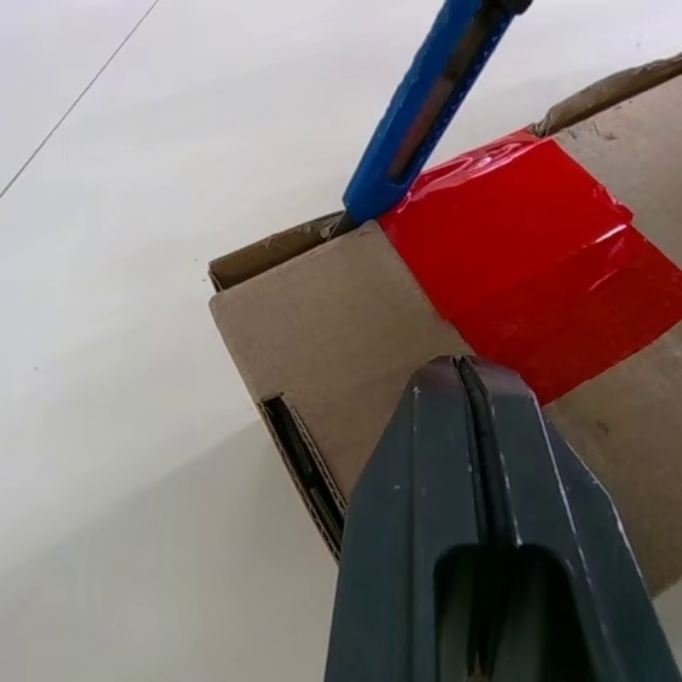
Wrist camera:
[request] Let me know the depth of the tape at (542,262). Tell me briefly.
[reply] The tape at (542,262) sits about 11.6 cm away.
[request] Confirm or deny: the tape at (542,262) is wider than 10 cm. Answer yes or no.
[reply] no
